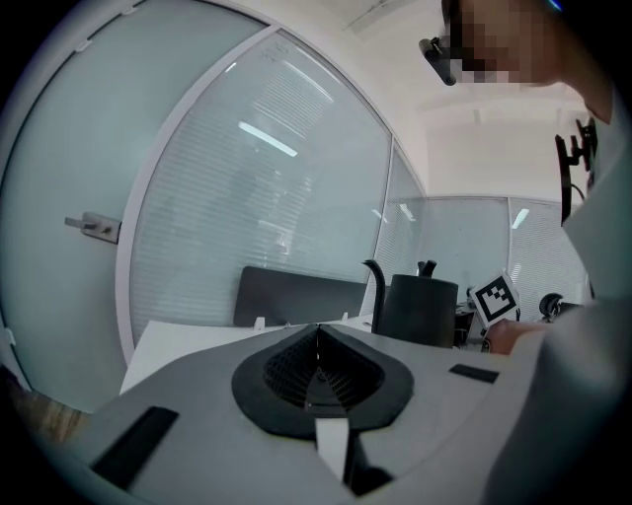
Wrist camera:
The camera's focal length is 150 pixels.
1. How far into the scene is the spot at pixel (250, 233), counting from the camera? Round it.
0.52 metres
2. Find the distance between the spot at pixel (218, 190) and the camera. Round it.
0.43 metres
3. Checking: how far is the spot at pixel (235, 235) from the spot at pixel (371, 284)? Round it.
0.98 metres
